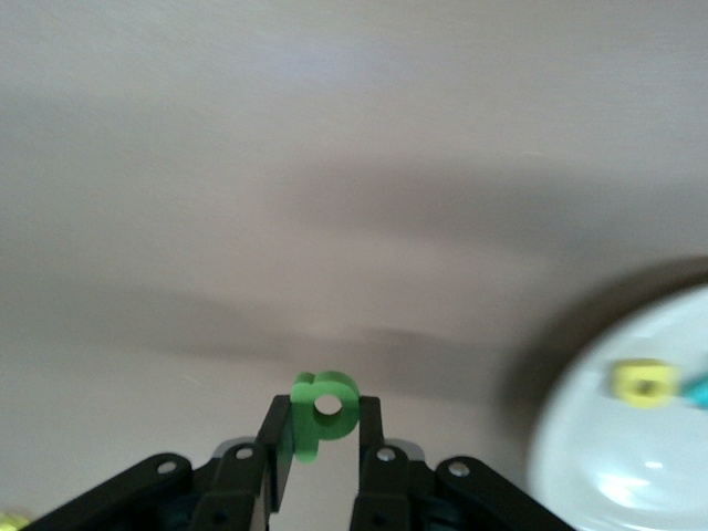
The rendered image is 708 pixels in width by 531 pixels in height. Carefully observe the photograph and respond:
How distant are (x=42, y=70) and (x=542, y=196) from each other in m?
0.231

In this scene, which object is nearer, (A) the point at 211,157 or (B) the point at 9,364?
(A) the point at 211,157

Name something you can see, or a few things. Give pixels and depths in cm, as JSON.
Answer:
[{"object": "beige plate", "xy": [620, 466], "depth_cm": 23.9}]

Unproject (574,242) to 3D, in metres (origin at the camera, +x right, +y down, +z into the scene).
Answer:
(0.103, -0.012, 0.202)

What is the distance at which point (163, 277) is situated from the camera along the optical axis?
0.218 meters

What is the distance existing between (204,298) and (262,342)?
0.126 ft

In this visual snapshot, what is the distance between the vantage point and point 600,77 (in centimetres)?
17.8

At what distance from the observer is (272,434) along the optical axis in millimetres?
131

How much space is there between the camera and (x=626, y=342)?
0.682 ft

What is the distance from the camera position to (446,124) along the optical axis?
187 millimetres

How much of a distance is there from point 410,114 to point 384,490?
0.487ft

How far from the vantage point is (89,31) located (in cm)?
18.1

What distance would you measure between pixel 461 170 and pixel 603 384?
0.438 ft

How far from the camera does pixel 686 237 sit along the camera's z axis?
0.198 meters

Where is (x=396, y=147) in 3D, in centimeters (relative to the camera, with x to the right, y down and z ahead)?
(1.8, -5.4, 19.2)

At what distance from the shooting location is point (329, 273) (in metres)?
0.214

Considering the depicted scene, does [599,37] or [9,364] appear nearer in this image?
[599,37]

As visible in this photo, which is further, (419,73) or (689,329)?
(689,329)
